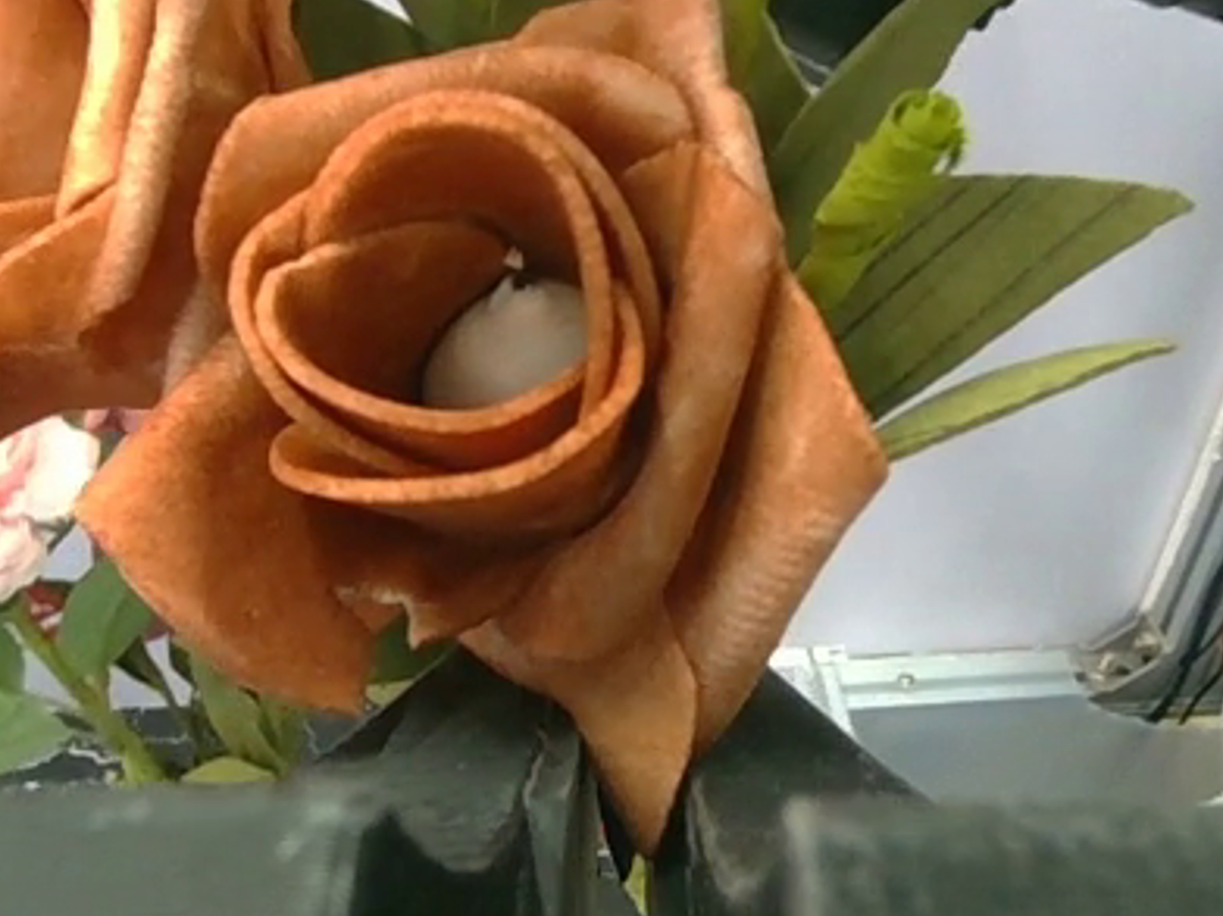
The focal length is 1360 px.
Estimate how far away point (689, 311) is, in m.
0.07
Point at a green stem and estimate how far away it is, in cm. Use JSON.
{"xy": [86, 695], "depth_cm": 32.9}
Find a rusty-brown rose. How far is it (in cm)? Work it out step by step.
Position in the image: (592, 523)
Endpoints: (193, 226), (871, 493)
Span in the image = sqrt((871 - 193)^2 + (493 - 226)^2) = 729 px
Actual span ≈ 4.2 cm
Distance = focal length * actual span / span in the image = 1360 * 4.2 / 729 = 7.8 cm
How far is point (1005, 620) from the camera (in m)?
0.85
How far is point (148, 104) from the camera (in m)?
0.08
